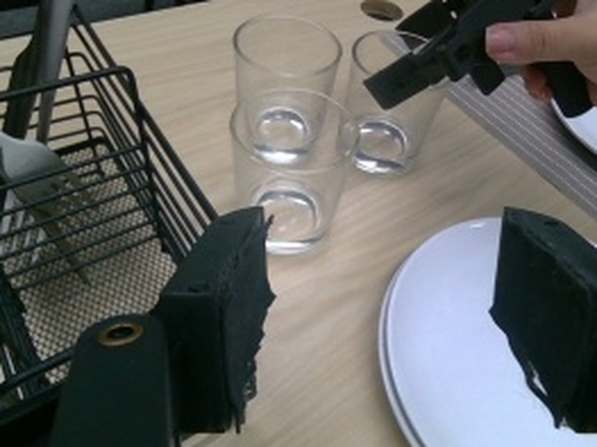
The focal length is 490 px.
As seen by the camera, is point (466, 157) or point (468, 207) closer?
point (468, 207)

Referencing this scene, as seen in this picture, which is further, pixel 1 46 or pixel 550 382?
pixel 1 46

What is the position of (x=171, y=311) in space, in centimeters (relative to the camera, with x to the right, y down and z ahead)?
(-1.8, 1.3, 7.4)

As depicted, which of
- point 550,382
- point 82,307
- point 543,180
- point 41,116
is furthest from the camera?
point 543,180

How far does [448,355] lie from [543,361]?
215 mm

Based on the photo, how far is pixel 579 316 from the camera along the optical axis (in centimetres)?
7.1

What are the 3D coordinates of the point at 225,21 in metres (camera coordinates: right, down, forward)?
(-0.072, -0.204, 0.501)

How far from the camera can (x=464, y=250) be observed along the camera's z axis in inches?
12.76

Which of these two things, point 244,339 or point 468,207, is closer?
point 244,339

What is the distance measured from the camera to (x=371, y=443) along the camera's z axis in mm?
258

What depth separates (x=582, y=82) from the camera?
29.3cm

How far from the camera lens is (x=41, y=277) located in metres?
0.295

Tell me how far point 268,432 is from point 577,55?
261 millimetres

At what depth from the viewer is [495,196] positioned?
0.383 metres

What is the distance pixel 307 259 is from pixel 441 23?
20.3cm

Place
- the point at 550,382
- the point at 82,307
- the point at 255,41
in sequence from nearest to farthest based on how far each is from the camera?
1. the point at 550,382
2. the point at 82,307
3. the point at 255,41

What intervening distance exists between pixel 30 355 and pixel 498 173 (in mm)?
350

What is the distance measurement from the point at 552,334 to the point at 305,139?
0.263 meters

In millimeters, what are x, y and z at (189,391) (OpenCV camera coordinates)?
(-17, 26, 77)

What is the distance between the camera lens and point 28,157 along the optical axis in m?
0.247

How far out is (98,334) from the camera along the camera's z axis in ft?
0.233

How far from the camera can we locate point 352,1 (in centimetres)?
55.9

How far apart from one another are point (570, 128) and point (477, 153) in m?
0.093
